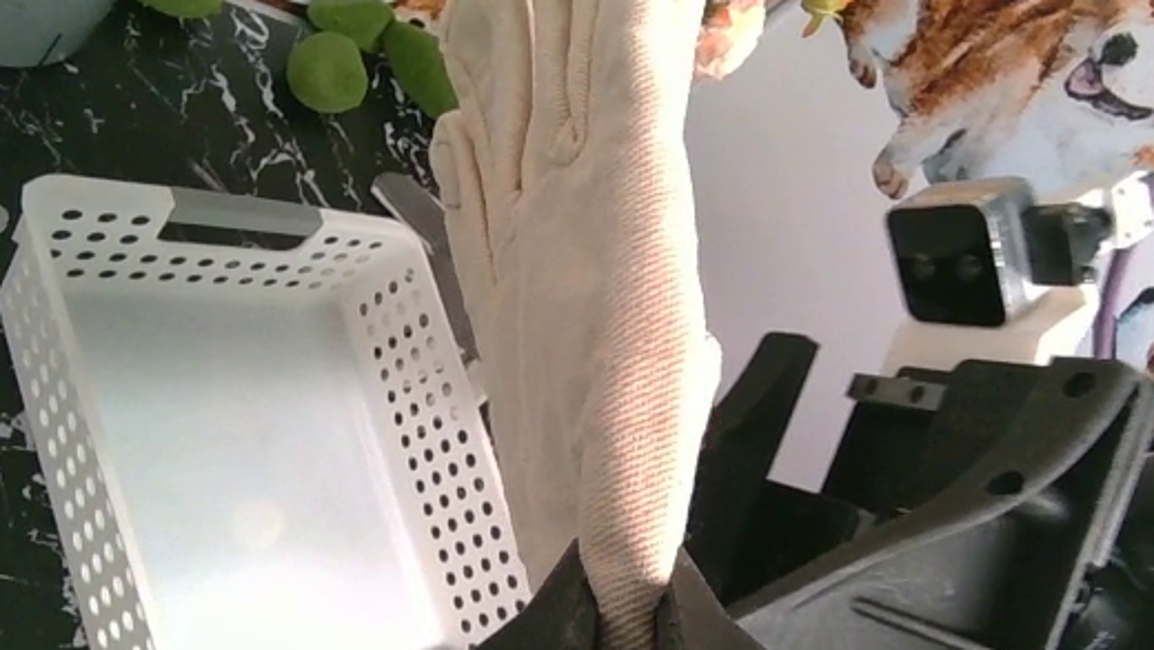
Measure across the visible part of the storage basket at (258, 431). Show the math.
Real size ~ 21.3 cm
Edge pixels: (48, 483), (464, 372)
Size in the image = sqrt((464 - 48)**2 + (483 - 372)**2) = 431 px
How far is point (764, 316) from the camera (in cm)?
89.6
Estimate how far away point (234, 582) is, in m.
0.45
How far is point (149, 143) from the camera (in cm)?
51.2
